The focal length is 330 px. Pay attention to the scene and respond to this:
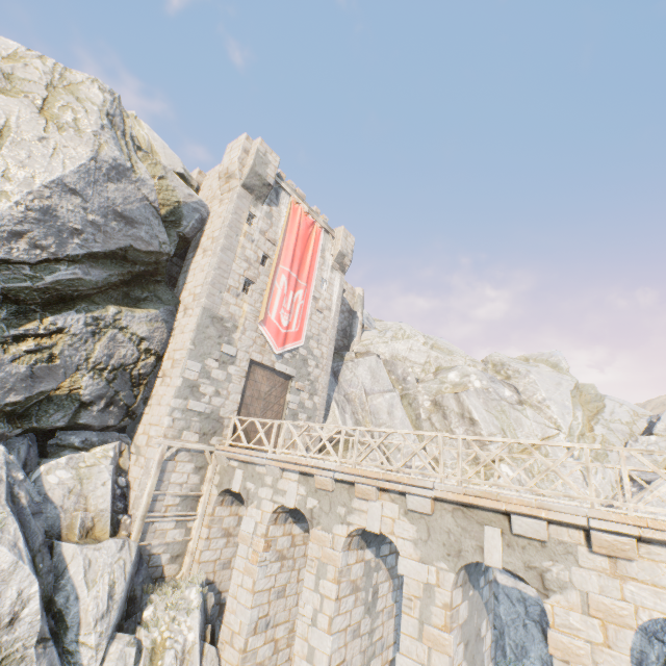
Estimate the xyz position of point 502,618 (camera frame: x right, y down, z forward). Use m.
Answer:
(8.03, 13.56, 15.80)

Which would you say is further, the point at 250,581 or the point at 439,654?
the point at 250,581

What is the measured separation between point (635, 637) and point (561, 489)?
7.64 metres

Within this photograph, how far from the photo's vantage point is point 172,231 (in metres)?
14.9

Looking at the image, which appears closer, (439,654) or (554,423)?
(439,654)

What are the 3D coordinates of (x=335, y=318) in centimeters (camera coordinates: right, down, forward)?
(17, -90, 2125)

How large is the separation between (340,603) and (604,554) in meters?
6.42

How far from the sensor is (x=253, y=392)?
51.7 feet

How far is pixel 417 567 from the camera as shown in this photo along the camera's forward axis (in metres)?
7.91

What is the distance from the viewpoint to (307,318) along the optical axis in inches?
748

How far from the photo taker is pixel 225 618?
10.6m

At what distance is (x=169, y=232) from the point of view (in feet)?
48.6

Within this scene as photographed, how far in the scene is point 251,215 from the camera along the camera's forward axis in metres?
16.6

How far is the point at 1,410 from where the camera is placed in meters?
9.18

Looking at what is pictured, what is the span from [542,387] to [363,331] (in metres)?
14.8

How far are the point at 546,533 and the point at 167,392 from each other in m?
12.5

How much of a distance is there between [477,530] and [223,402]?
34.3ft

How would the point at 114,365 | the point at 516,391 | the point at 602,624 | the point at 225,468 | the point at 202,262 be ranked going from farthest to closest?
1. the point at 516,391
2. the point at 202,262
3. the point at 225,468
4. the point at 114,365
5. the point at 602,624

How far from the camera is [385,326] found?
32.1 meters

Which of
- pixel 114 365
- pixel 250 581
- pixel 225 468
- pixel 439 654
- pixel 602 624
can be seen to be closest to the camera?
pixel 602 624

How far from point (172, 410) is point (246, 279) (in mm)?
6712

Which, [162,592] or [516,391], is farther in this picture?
[516,391]

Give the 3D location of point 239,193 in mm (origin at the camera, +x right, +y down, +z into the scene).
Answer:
(-4475, -6725, 16000)
